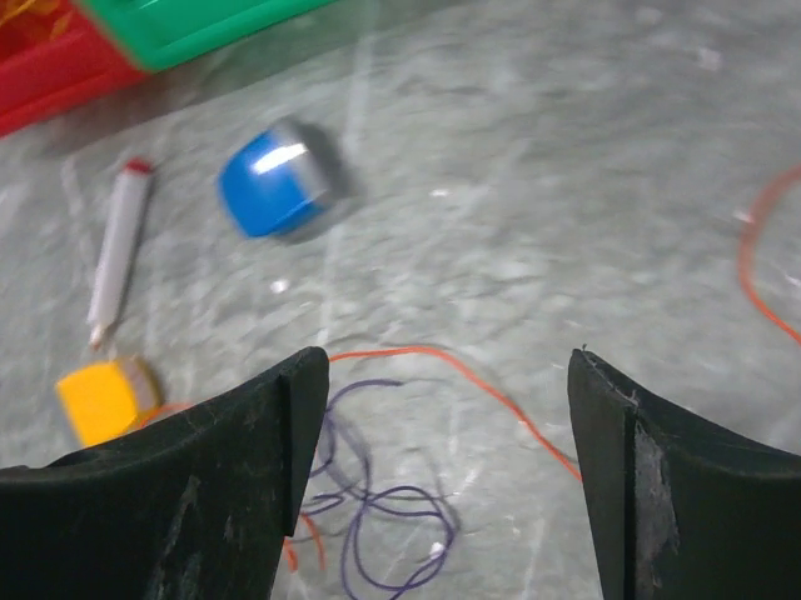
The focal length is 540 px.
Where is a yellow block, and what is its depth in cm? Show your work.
Position in the image: (109, 393)
Edges: (69, 417), (152, 378)
Apparent size = sqrt((152 - 69)**2 + (417 - 378)**2) = 92 px
Actual size ~ 4.8 cm
Depth = focal length * actual size / apparent size = 540 * 4.8 / 92 = 28.2 cm
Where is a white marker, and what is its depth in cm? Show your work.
Position in the image: (135, 178)
Edges: (93, 346), (138, 158)
Apparent size = sqrt((138 - 93)**2 + (346 - 158)**2) = 193 px
Actual size ~ 11.0 cm
Depth = focal length * actual size / apparent size = 540 * 11.0 / 193 = 30.8 cm
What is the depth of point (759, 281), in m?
0.232
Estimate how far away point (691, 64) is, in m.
0.229
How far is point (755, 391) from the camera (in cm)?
23.7
